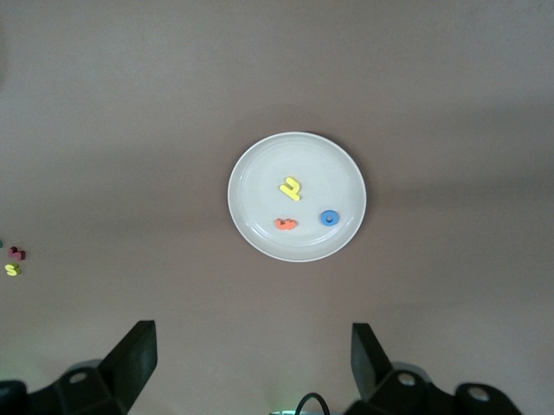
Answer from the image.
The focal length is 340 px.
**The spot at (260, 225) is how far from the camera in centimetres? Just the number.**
52.3

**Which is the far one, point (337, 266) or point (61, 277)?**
point (61, 277)

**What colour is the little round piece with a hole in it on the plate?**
The little round piece is blue.

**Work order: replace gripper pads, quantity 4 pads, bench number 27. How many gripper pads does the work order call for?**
The work order calls for 4 pads.

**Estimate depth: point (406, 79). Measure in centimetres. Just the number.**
42.2

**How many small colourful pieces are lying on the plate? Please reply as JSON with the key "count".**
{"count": 3}

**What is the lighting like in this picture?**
Soft and slightly dim

